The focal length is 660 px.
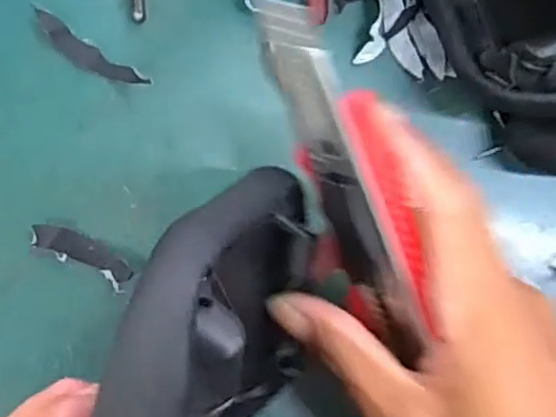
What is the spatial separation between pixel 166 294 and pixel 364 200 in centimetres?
8.4

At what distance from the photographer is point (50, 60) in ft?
0.867

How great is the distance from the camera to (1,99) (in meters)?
0.262

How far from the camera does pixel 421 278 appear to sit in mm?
219

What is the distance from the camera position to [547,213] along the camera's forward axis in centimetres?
31.0

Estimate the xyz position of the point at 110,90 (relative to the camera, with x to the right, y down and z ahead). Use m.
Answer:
(-0.072, -0.051, 0.270)

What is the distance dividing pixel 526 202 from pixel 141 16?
185mm

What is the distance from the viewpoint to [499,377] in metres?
0.204

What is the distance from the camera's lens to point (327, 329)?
0.232 m

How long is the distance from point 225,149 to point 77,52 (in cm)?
7.6

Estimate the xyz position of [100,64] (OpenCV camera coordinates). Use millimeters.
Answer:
(-76, -62, 269)

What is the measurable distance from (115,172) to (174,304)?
133mm

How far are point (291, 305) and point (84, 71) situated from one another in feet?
0.422

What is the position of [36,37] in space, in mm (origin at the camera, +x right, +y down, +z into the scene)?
(-104, -73, 263)

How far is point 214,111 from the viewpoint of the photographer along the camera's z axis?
0.917 ft

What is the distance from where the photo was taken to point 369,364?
225mm

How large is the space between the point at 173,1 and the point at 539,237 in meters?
0.190

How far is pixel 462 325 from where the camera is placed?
0.678 feet
